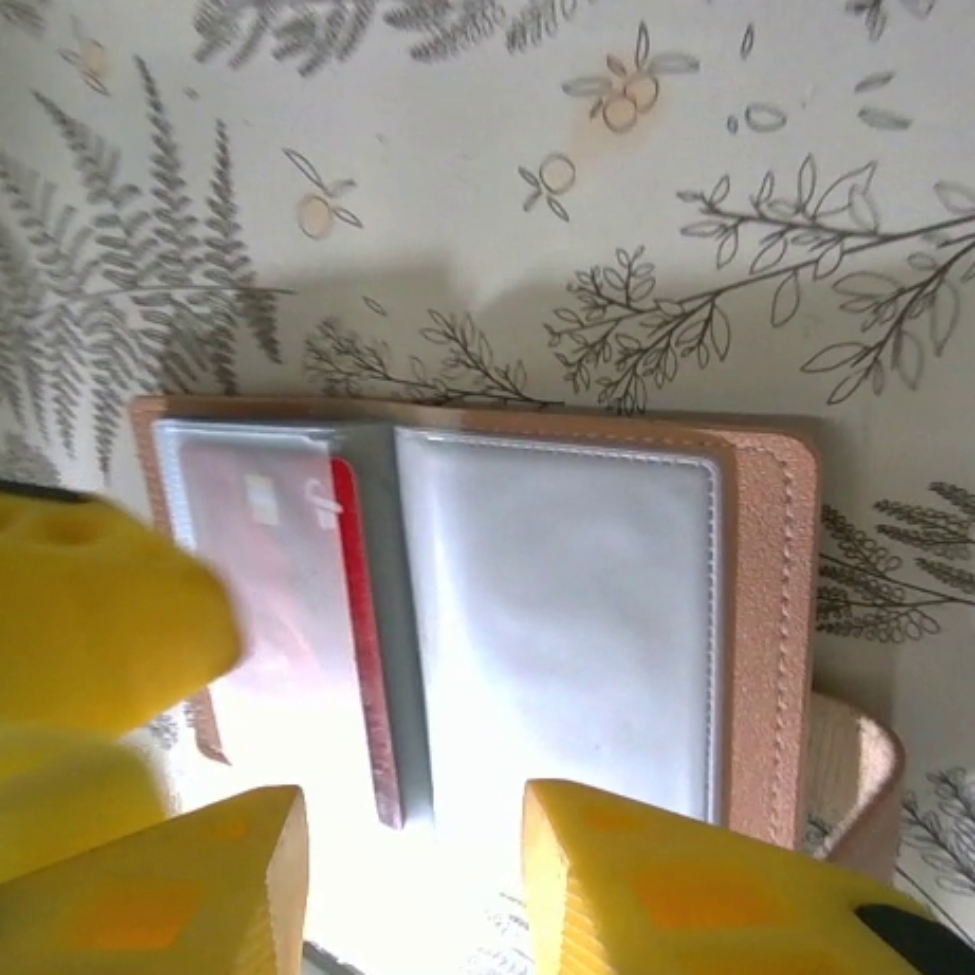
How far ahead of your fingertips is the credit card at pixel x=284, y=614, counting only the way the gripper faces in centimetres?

8.5 centimetres

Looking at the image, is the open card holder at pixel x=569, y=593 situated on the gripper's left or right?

right

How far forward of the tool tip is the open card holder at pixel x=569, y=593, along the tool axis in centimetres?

4.7 centimetres

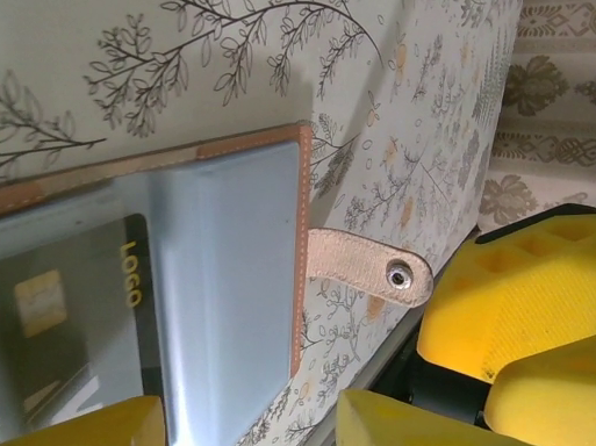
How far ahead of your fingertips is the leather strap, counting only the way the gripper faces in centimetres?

8.4 centimetres

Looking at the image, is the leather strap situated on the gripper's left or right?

right

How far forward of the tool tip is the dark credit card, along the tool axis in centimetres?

0.6 centimetres

